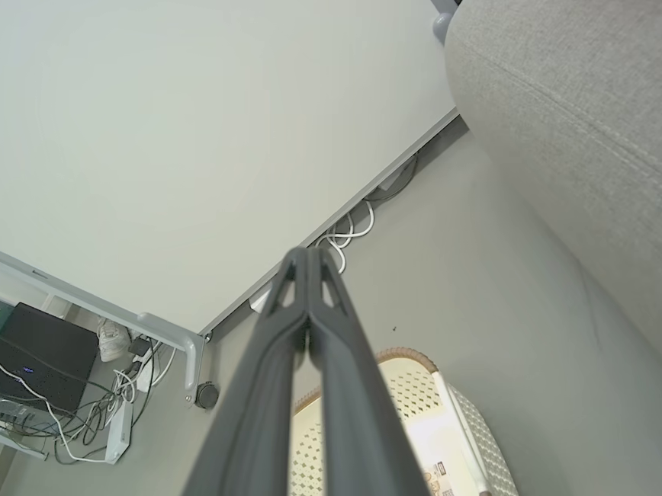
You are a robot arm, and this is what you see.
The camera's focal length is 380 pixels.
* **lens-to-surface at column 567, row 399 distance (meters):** 0.445
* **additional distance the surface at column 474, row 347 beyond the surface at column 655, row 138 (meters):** 0.374
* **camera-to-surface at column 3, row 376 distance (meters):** 1.504
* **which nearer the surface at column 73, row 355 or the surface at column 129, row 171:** surface at column 129, row 171
